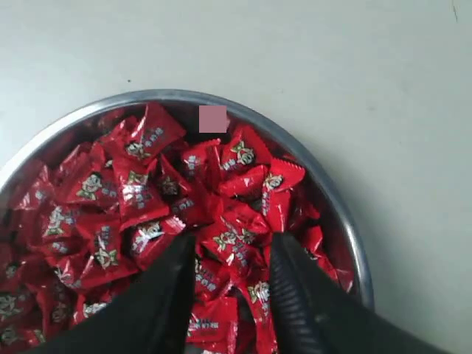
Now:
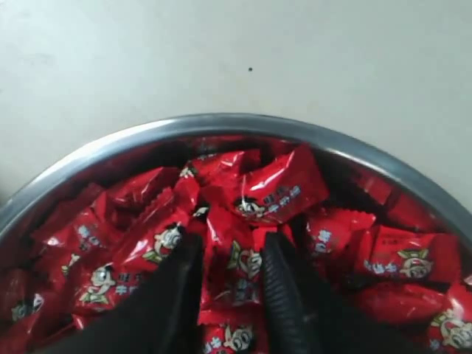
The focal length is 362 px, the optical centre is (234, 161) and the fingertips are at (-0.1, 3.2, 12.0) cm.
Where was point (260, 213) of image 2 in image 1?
[141, 149]
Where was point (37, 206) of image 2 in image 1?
[6, 189]
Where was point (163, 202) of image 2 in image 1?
[82, 161]
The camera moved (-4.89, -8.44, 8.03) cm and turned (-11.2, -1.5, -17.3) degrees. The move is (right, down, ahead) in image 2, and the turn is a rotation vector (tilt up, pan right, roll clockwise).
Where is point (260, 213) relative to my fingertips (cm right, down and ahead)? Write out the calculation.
In image 1: (141, 149)
Lens distortion: small
With the camera's turn undone = (141, 149) rotated by (11.2, 1.5, 17.3) degrees = (167, 51)
Shift in y = 51 - 213 = -162 px
Pixels from centre = 51 - 161 = -110 px
Depth = (focal length * move down - pixels from centre * move ahead) / shift = (362 * (-8.44) - (-110) * 8.03) / (-162) = (-3055.28 - (-883.3)) / (-162) = -2171.98 / (-162) = 13.4 cm
Right of the camera = (x - centre x) * depth / focal length = (260 - 234) * 13.4 / 362 = 1.0 cm
Down from the camera = (y - centre y) * depth / focal length = (213 - 161) * 13.4 / 362 = 1.9 cm
From the fingertips = (right, down, depth) - fingertips = (1.0, 1.9, 13.4) - (-0.1, 3.2, 12.0) = (1.1, -1.3, 1.4) cm
Between the fingers? no
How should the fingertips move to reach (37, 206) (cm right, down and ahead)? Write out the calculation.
In image 1: (6, 189)
Lens distortion: small
With the camera's turn undone = (6, 189) rotated by (11.2, 1.5, 17.3) degrees = (27, 51)
Shift in y = 51 - 206 = -155 px
Pixels from centre = 51 - 161 = -110 px
Depth = (focal length * move down - pixels from centre * move ahead) / shift = (362 * (-8.44) - (-110) * 8.03) / (-155) = (-3055.28 - (-883.3)) / (-155) = -2171.98 / (-155) = 14.0 cm
Right of the camera = (x - centre x) * depth / focal length = (37 - 234) * 14.0 / 362 = -7.6 cm
Down from the camera = (y - centre y) * depth / focal length = (206 - 161) * 14.0 / 362 = 1.7 cm
From the fingertips = (right, down, depth) - fingertips = (-7.6, 1.7, 14.0) - (-0.1, 3.2, 12.0) = (-7.5, -1.5, 2.0) cm
Between the fingers? no
